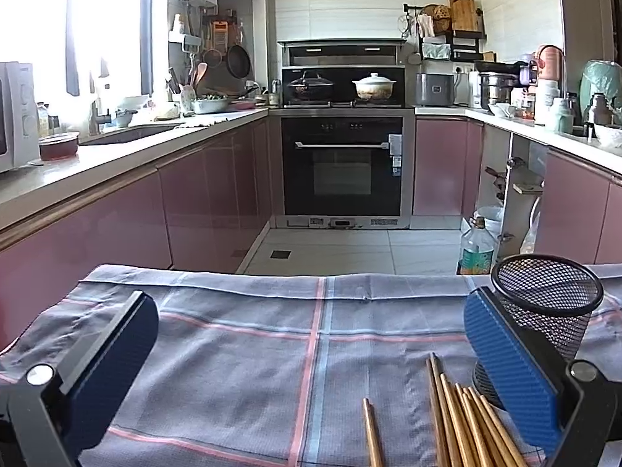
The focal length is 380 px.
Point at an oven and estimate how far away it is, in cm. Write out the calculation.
Pixel: (346, 161)
Edges: (283, 166), (412, 169)
Size in the image = sqrt((412 - 283)**2 + (169 - 166)**2) = 129 px
Physical size ~ 81.6 cm
Depth = focal length * physical size / size in the image = 380 * 81.6 / 129 = 240.4 cm
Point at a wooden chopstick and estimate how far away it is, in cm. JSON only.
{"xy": [370, 437], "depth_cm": 21.4}
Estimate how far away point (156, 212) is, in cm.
101.2
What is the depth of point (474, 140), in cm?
212.5
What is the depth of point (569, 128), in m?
1.270
